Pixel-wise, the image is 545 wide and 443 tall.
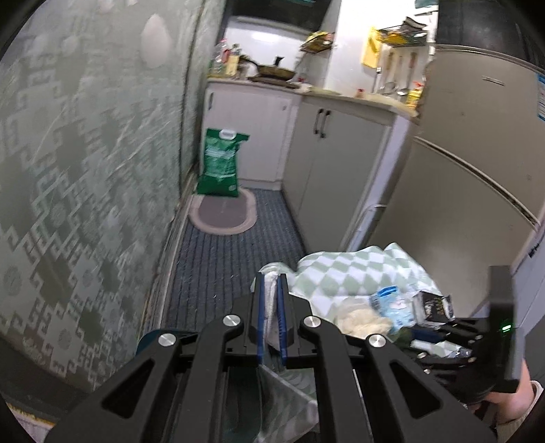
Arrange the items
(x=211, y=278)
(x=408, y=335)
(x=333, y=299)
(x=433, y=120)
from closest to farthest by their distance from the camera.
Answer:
(x=408, y=335) → (x=333, y=299) → (x=433, y=120) → (x=211, y=278)

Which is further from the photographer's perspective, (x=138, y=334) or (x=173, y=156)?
(x=173, y=156)

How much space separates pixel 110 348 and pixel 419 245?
0.723 m

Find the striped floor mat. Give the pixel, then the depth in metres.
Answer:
(220,266), 0.850 metres

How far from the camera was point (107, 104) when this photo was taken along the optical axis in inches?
8.80

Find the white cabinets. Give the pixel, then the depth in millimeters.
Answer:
[327, 163], 840 millimeters

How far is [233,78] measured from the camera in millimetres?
1103

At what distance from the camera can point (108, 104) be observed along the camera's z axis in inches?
8.88

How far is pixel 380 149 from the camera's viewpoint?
1.714 ft

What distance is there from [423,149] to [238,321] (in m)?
0.580

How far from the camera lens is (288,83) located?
111.1cm

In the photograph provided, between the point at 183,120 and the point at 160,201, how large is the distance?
1.246ft

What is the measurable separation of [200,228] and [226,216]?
176mm

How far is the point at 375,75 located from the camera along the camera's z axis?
42.97 inches

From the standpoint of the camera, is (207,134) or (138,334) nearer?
(138,334)

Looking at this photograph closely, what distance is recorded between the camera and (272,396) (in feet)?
0.884

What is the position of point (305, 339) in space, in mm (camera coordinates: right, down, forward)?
(13, 45, 72)

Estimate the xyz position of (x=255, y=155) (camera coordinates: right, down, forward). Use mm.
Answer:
(-113, -438, 1357)

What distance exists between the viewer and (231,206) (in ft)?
4.073
